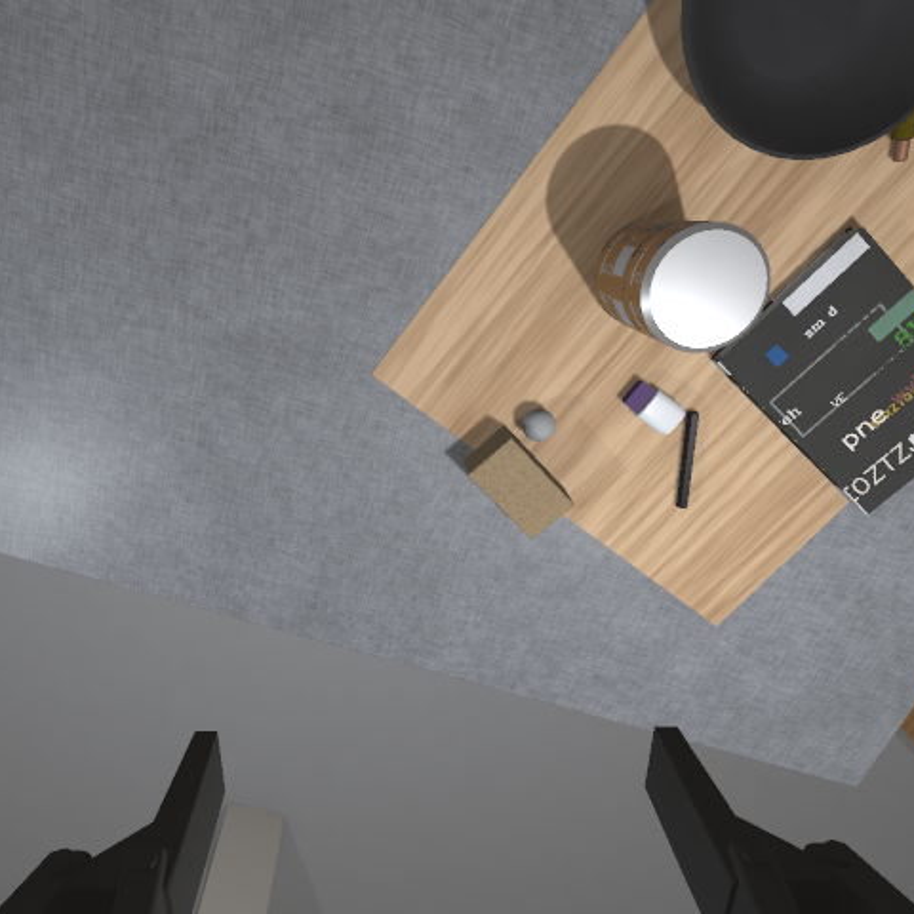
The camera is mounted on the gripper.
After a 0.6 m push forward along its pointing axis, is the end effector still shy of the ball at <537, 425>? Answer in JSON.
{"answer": false}

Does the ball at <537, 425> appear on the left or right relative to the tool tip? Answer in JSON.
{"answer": "right"}

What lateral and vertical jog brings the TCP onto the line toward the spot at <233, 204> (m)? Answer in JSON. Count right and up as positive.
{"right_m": -0.12, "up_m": 0.12}

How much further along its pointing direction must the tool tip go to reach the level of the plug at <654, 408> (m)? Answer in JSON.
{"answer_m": 0.37}

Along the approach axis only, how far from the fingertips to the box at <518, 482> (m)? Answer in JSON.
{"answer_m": 0.35}

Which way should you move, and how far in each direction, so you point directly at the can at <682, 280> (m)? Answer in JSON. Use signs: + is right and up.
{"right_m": 0.16, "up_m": 0.08}

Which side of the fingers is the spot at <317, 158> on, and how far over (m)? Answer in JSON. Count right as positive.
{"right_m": -0.06}

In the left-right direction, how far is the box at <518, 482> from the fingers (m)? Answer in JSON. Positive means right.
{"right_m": 0.09}

